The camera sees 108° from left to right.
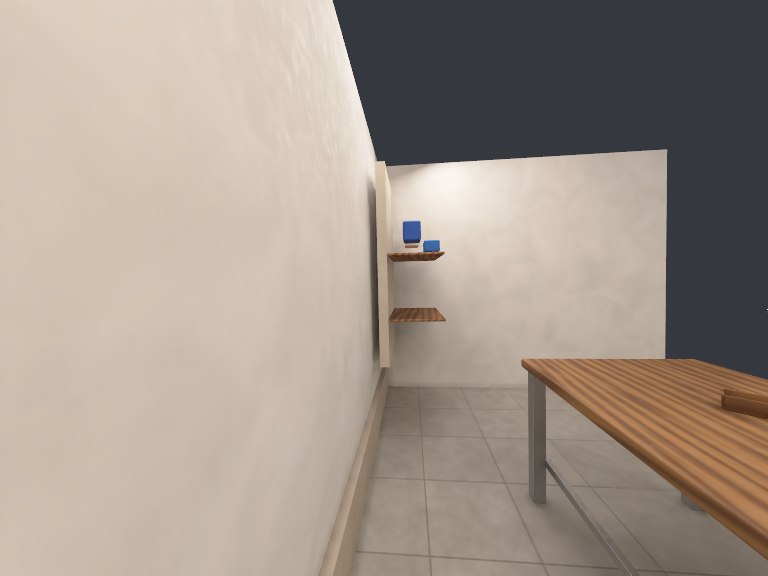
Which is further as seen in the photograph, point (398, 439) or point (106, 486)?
point (398, 439)

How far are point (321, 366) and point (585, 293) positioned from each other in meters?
3.248

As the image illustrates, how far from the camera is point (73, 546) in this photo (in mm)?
276

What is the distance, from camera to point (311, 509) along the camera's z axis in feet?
3.006

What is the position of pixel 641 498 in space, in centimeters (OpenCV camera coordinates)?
(147.3, 120.4, 161.1)

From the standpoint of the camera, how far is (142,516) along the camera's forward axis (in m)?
0.347

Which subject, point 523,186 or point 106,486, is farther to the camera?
point 523,186

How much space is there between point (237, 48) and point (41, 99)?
1.418 ft

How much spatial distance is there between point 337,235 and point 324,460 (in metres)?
0.933

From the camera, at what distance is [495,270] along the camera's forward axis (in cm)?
321.7

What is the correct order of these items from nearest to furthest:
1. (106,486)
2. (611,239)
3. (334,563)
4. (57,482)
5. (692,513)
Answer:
(57,482)
(106,486)
(334,563)
(692,513)
(611,239)

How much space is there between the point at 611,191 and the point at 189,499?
13.374ft

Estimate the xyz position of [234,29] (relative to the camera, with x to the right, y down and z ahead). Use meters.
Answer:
(-0.295, -0.509, 0.555)

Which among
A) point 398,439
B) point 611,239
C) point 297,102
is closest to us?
point 297,102

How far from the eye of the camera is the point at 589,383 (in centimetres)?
126.3

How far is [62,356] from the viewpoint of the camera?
27.1 centimetres

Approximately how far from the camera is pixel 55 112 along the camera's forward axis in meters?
0.269

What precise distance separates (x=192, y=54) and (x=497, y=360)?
11.327 ft

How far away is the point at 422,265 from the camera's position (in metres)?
3.290

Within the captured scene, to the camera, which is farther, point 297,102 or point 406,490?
point 406,490

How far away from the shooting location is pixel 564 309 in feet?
10.378

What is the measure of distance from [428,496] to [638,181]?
3.714 metres

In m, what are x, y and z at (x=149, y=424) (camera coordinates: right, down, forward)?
(-0.299, 0.174, 0.359)
